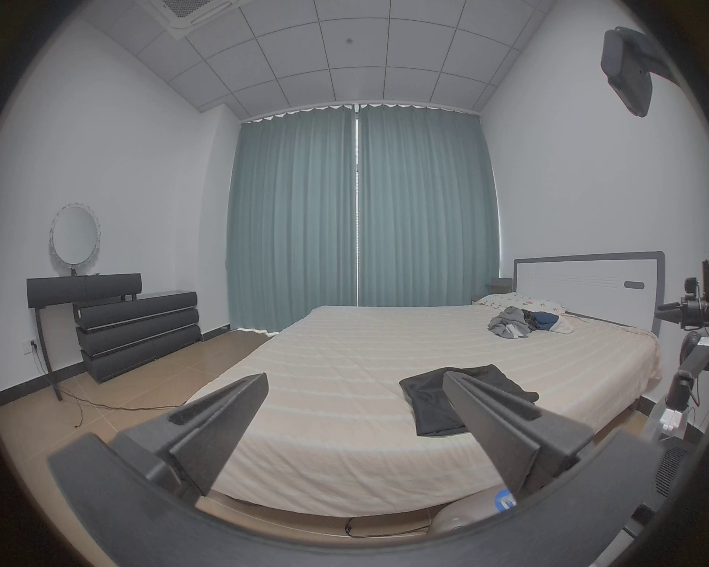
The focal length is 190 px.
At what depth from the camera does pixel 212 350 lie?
1.544 metres

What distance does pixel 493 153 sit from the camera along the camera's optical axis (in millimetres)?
1744

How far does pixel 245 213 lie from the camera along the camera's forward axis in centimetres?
209.6

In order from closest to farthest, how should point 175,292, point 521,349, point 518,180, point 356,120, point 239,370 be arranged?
point 239,370
point 521,349
point 518,180
point 175,292
point 356,120

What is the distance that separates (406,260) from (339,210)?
0.893 metres

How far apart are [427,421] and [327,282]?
181.2 centimetres

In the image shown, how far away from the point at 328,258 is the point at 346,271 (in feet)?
0.797

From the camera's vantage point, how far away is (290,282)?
82.71 inches

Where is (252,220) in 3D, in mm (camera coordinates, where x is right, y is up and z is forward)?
(-1220, 762, 2094)

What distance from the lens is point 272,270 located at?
210.6cm

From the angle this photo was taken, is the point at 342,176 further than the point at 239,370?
Yes

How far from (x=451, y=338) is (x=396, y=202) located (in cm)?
160.3

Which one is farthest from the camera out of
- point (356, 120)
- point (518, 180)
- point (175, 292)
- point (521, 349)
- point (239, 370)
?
point (356, 120)

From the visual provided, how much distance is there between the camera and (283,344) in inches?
29.88

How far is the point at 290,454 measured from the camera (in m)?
0.281

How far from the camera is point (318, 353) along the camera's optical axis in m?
0.691

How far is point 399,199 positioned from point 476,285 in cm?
129.9

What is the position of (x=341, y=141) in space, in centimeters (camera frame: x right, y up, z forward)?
(-13.5, 168.1, 195.1)

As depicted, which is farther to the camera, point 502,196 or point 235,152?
point 235,152

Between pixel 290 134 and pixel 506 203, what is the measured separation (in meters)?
2.733

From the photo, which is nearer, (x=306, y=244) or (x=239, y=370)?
(x=239, y=370)

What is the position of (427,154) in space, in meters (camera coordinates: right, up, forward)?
(0.872, 1.507, 1.898)

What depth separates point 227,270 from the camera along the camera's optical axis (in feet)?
7.047
